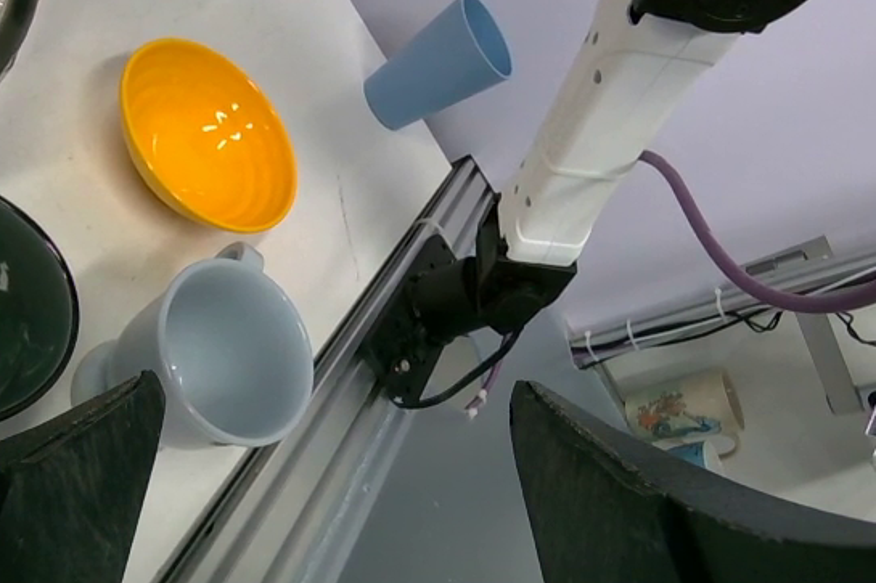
- How far apart sideways are the gripper tips and the pale grey-blue mug @ <225, 350>, and in what direction? Answer in mm. Positive means left.
= +65
- How far to go forward till I'm level with the pale grey-blue mug @ <225, 350>? Answer in mm.
= 111
